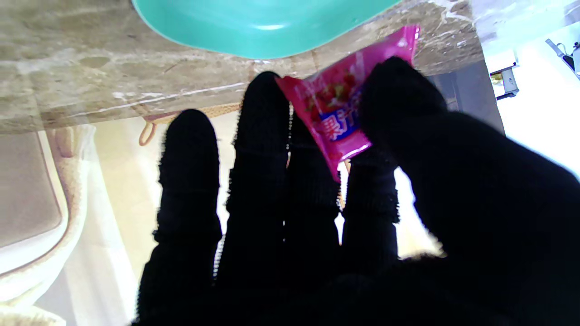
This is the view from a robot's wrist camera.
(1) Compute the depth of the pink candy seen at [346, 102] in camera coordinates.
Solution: 8.8 centimetres
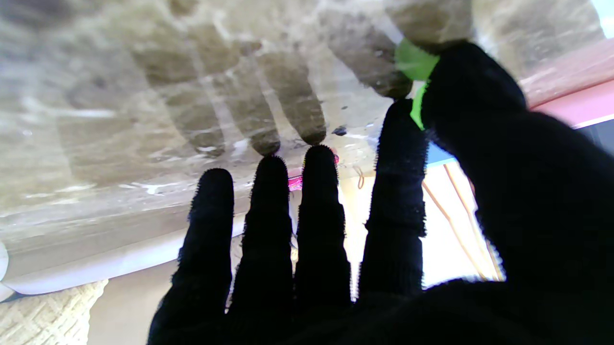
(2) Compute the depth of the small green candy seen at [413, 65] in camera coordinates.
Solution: 7.5 centimetres
